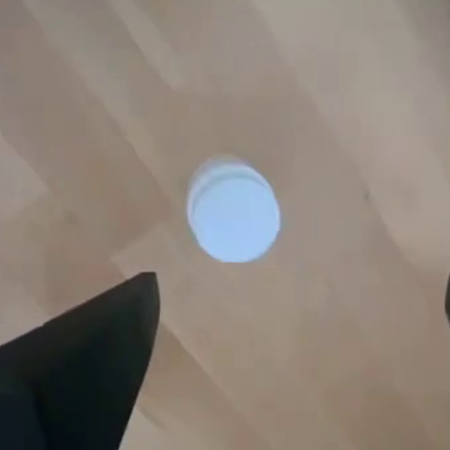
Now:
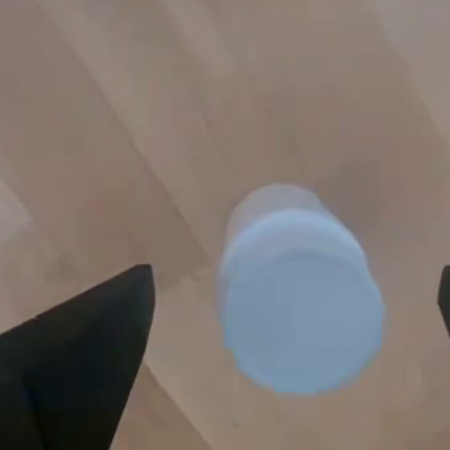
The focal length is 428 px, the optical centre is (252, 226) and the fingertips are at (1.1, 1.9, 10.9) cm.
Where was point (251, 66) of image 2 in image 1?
[197, 74]
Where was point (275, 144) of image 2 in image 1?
[215, 128]
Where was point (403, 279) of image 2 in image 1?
[303, 213]
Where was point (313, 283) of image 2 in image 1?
[244, 201]
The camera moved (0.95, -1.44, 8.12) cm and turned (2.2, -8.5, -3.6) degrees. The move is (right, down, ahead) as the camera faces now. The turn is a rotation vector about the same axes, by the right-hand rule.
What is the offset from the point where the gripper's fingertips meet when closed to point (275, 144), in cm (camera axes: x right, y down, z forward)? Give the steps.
In image 1: (215, 128)
Lens distortion: small
Without the rotation = (215, 128) rotated by (-2.2, 8.5, 3.6) degrees = (284, 145)
Shift in x = 284 - 275 = 9 px, too small to triangulate
Depth ~ 15.7 cm
Right of the camera = (x - centre x) * depth / focal length = (275 - 252) * 15.7 / 428 = 0.8 cm
Down from the camera = (y - centre y) * depth / focal length = (144 - 226) * 15.7 / 428 = -3.0 cm
Offset = (right, down, depth) - fingertips = (0.8, -3.0, 15.7) - (1.1, 1.9, 10.9) = (-0.3, -4.9, 4.8) cm
Between the fingers? no
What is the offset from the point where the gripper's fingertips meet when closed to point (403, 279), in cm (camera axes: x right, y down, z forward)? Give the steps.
In image 1: (303, 213)
Lens distortion: small
Without the rotation = (303, 213) rotated by (-2.2, 8.5, 3.6) degrees = (369, 235)
Shift in y = 235 - 279 = -44 px
Pixels from centre = 235 - 226 = 9 px
Depth = (focal length * move down - pixels from centre * move ahead) / shift = (428 * (-1.44) - 9 * 8.12) / (-44) = (-616.32 - 73.08) / (-44) = -689.4 / (-44) = 15.7 cm
Right of the camera = (x - centre x) * depth / focal length = (403 - 252) * 15.7 / 428 = 5.5 cm
Down from the camera = (y - centre y) * depth / focal length = (279 - 226) * 15.7 / 428 = 1.9 cm
Offset = (right, down, depth) - fingertips = (5.5, 1.9, 15.7) - (1.1, 1.9, 10.9) = (4.4, 0.0, 4.8) cm
Between the fingers? no
